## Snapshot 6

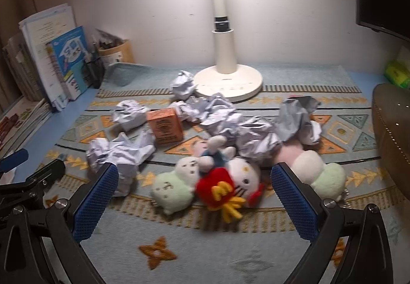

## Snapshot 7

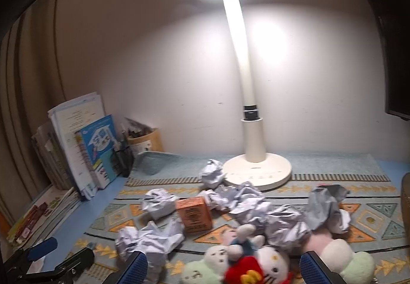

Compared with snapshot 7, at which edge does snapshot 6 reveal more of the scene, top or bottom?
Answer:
Bottom
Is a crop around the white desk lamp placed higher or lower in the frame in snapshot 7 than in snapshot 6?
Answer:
Lower
